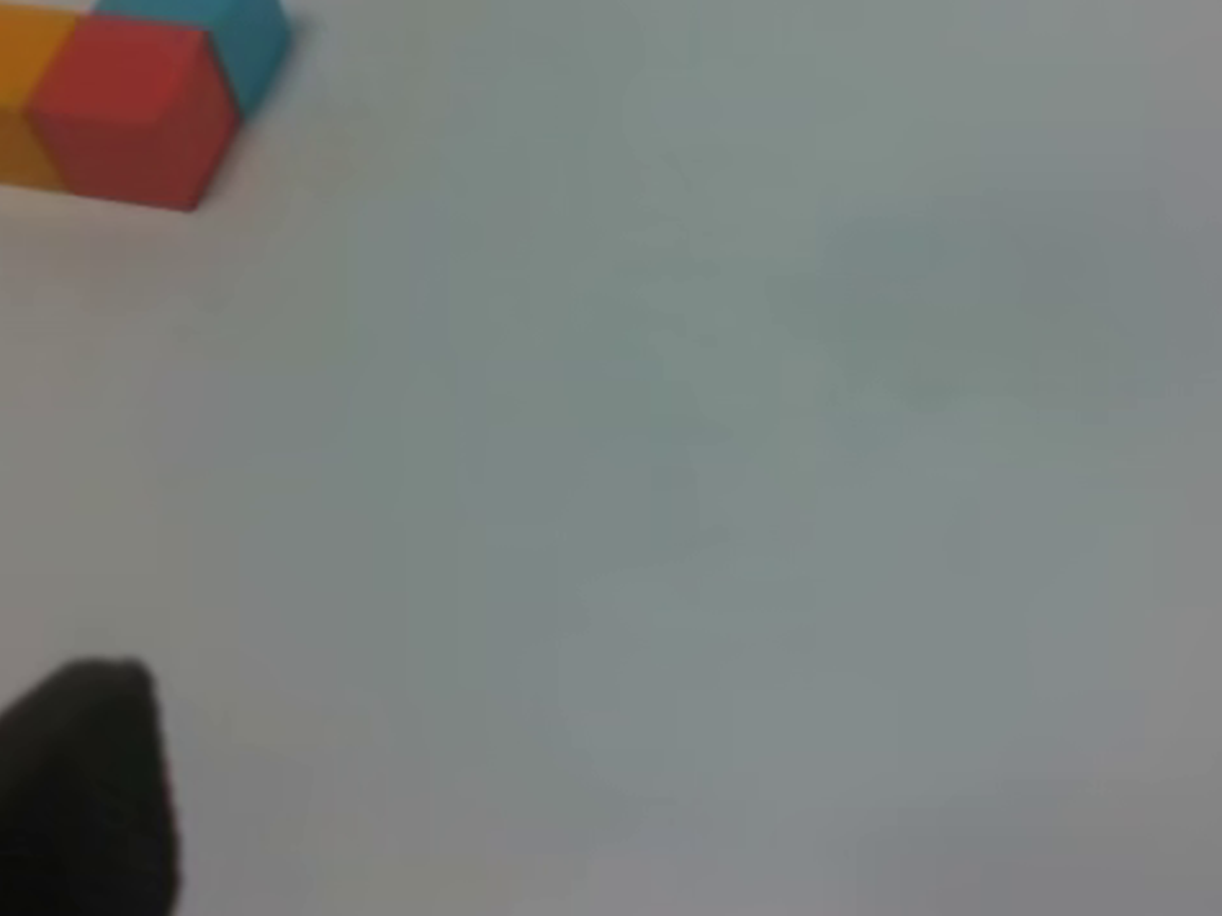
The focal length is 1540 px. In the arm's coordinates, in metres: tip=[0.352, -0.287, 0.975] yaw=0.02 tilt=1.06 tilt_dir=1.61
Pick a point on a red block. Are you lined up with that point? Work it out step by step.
Red block: at (132, 109)
Going straight down, the gripper lands: below the image
Gap right in the image ≈ -0.158 m
Gap up in the image ≈ 0.279 m
Image right, in the arm's axes = (cos(yaw), sin(yaw)) = (cos(0.02), sin(0.02)) = (1.000, 0.020)
Image up, in the arm's axes = (-sin(yaw), cos(yaw)) = (-0.020, 1.000)
Move = gap right × image right + gap up × image up = -0.158 × (1.000, 0.020) + 0.279 × (-0.020, 1.000) = (-0.164, 0.276) m
Target = tip + move = (0.352, -0.287) + (-0.164, 0.276) = (0.188, -0.011) m
Distance to move = √((-0.164)² + 0.276²) = 0.321 m
Lined up (within 0.02 m)? 0.321 ≥ 0.02, so no
